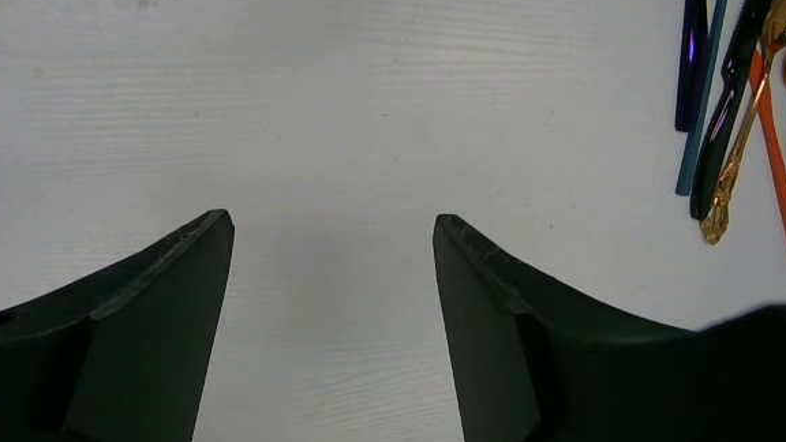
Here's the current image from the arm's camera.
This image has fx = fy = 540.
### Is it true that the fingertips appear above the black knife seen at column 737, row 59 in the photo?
no

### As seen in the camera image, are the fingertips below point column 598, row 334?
no

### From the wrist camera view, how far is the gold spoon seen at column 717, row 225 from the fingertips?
about 35.0 cm

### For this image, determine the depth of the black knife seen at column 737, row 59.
about 35.4 cm

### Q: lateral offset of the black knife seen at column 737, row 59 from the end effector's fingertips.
26.3 cm right

